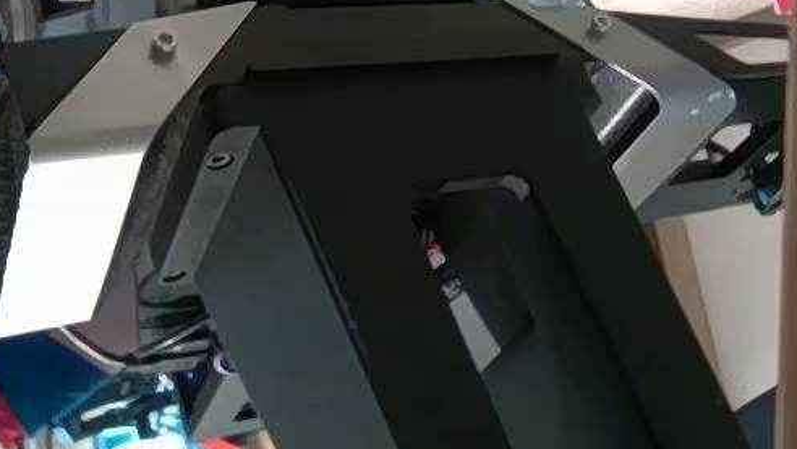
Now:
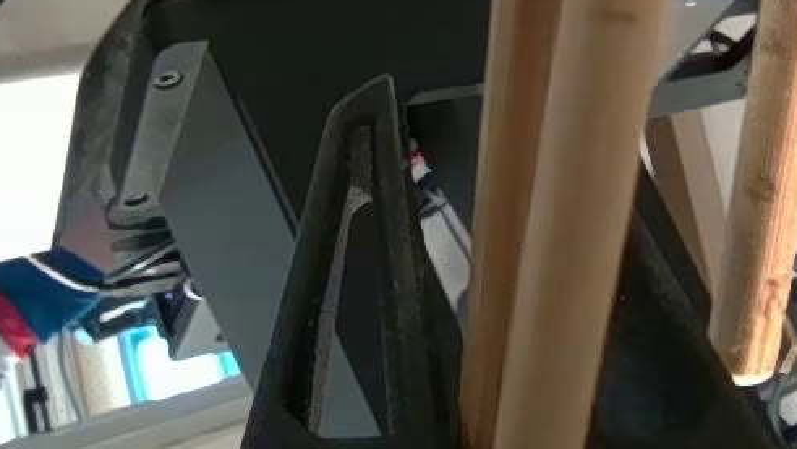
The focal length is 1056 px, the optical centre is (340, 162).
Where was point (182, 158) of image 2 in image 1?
[223, 236]
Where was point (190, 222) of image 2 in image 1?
[225, 299]
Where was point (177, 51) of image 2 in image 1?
[231, 134]
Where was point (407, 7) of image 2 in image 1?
[438, 102]
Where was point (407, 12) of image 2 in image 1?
[438, 107]
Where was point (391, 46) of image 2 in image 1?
[424, 137]
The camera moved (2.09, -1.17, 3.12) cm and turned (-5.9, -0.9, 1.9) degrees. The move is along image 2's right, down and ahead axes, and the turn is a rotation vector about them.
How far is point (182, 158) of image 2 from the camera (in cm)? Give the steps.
Match in image 1: (223, 236)
Lens distortion: small
With the camera's turn undone = (223, 236) rotated by (5.9, 0.9, -1.9) degrees = (241, 131)
Parallax in x = 241 − 182 = 59 px
Pixels from centre = 241 − 340 = -99 px
Depth = (focal length × move right − pixels from centre × move ahead) / parallax = (1056 × 2.09 − (-99) × 3.12) / 59 = (2207.04 − (-308.88)) / 59 = 2515.92 / 59 = 42.6 cm
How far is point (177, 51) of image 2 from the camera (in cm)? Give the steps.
Match in image 1: (231, 134)
Lens distortion: small
With the camera's turn undone = (231, 134) rotated by (5.9, 0.9, -1.9) degrees = (244, 28)
Parallax in x = 244 − 177 = 67 px
Pixels from centre = 244 − 340 = -96 px
Depth = (focal length × move right − pixels from centre × move ahead) / parallax = (1056 × 2.09 − (-96) × 3.12) / 67 = (2207.04 − (-299.52)) / 67 = 2506.56 / 67 = 37.4 cm
